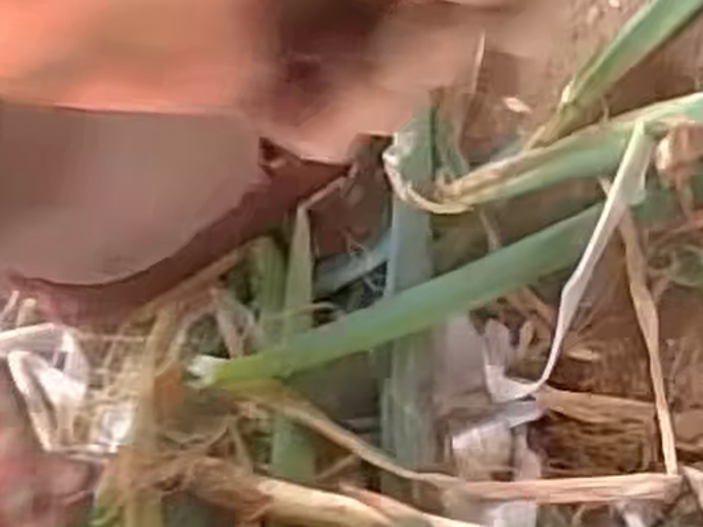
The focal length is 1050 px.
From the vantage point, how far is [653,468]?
1.918 feet

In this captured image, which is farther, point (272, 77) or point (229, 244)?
point (229, 244)

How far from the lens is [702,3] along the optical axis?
2.085 ft

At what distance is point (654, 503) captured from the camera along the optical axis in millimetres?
599

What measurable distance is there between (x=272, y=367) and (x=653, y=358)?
22.8cm

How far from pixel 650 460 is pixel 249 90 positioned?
419mm

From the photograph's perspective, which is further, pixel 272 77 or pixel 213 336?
pixel 213 336

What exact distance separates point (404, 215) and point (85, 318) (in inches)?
7.70

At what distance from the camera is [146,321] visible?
2.031 feet

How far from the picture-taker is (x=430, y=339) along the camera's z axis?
1.980 feet

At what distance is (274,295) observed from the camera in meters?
0.648

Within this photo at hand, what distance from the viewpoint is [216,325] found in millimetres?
624

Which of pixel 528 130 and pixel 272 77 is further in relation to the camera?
pixel 528 130

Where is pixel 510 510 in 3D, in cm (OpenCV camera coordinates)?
(9.1, 14.0, 59.1)

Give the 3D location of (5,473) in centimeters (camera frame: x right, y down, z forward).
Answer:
(-13.7, 8.4, 45.0)

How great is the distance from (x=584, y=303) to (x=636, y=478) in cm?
10.6

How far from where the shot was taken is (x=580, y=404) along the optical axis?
0.609 metres

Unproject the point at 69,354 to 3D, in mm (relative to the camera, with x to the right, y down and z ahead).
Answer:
(-166, 54, 662)

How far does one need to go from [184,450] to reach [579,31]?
0.344 metres

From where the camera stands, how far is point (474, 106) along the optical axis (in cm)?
65.5

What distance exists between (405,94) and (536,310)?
427 millimetres
